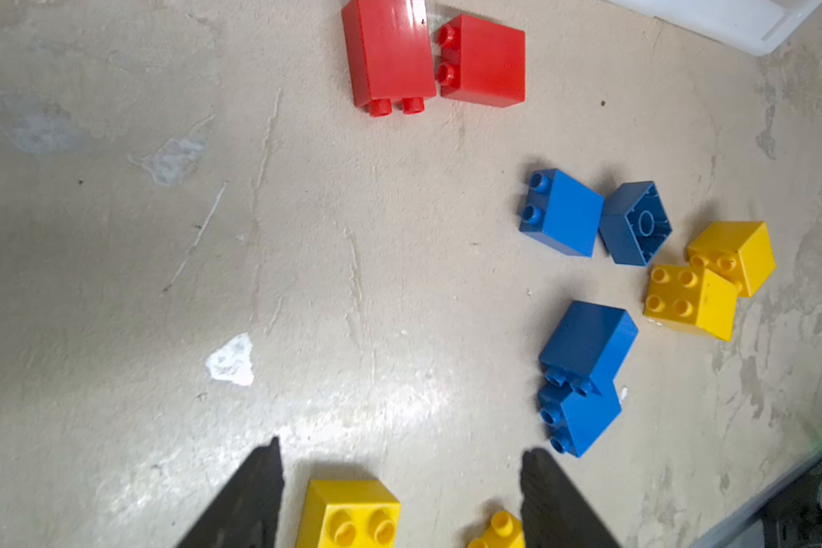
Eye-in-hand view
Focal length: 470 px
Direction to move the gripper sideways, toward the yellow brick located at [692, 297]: right.
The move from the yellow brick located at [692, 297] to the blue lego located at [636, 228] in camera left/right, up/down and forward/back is 4 centimeters left, 4 centimeters up and 1 centimeter back.
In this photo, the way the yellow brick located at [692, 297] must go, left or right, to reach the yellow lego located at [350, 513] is left.
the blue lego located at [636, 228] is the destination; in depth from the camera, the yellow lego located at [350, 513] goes farther
